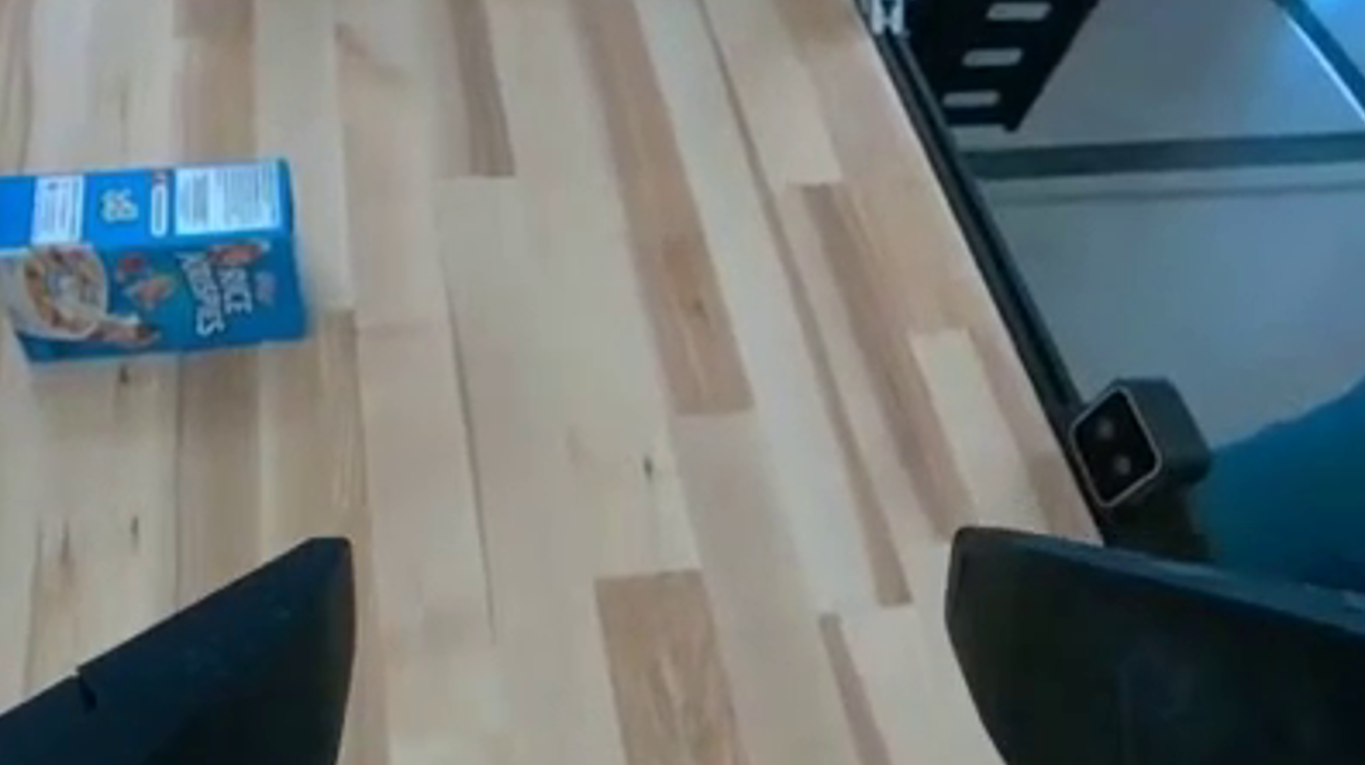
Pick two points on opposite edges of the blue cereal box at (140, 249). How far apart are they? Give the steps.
Real span ≈ 8.1 cm
Opposite edges: (136, 169), (147, 351)
Apparent span = √((147 − 136)² + (351 − 169)²) = 182 px
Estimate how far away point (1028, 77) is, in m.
0.885
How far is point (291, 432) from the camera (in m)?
0.487
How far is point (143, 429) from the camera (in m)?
0.479
